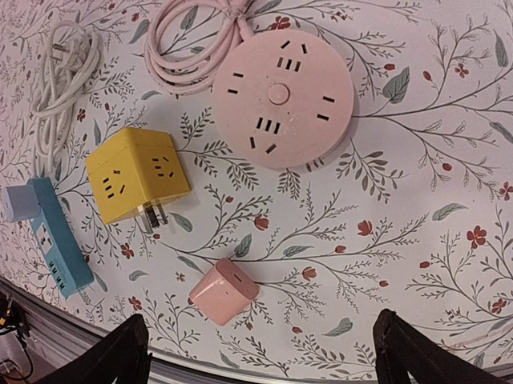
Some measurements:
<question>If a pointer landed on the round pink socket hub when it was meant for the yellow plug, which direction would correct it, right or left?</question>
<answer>left</answer>
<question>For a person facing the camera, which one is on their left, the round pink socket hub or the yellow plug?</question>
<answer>the round pink socket hub</answer>
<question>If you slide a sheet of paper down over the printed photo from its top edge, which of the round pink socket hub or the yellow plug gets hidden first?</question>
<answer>the round pink socket hub</answer>
